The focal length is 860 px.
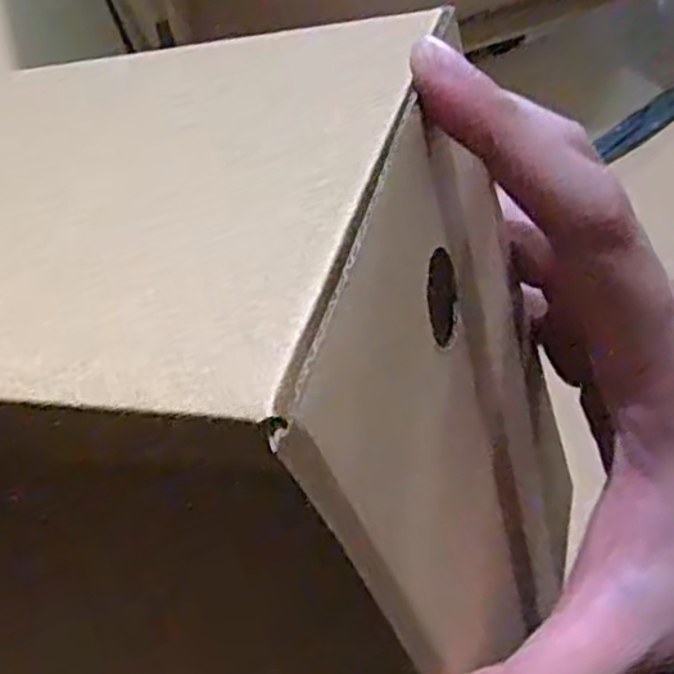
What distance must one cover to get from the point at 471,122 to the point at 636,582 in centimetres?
11.1

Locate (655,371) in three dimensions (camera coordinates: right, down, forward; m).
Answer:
(0.073, 0.008, 0.192)

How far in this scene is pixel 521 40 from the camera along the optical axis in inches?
24.33

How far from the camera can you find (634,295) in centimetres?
18.5

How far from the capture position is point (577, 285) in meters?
0.189

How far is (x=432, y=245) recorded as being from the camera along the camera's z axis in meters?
0.175

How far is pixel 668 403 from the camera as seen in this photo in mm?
194

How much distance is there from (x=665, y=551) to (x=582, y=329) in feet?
0.180

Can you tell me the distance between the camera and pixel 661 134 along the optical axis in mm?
558

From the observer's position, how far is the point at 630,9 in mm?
603

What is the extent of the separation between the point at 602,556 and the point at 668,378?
0.146 ft

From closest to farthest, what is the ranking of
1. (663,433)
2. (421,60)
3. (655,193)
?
(421,60) < (663,433) < (655,193)

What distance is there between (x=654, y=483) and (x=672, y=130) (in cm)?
42.1

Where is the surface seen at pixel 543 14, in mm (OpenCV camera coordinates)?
(154, -240, 612)

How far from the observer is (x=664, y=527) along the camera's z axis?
199 millimetres

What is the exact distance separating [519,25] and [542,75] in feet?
0.134

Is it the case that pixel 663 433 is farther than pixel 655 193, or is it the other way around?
pixel 655 193

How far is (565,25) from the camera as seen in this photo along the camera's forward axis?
0.612 metres

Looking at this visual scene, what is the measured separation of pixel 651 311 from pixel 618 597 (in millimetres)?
65

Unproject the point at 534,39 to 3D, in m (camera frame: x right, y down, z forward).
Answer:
(0.149, -0.224, 0.618)

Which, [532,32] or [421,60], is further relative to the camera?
[532,32]

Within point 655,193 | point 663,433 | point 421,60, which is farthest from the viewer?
point 655,193
